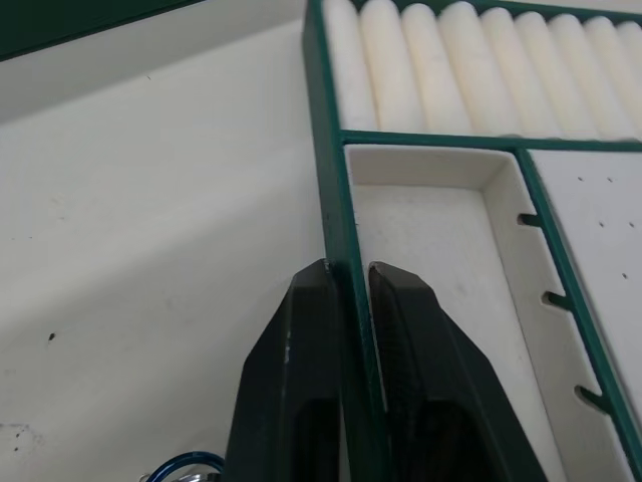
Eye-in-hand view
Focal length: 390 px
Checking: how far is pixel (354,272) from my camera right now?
87 millimetres

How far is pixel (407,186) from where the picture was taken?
120 millimetres

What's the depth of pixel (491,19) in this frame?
137 millimetres

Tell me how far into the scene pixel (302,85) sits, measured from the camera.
135 millimetres

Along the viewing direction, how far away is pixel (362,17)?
129 millimetres

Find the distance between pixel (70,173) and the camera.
110 millimetres

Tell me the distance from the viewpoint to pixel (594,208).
105 millimetres

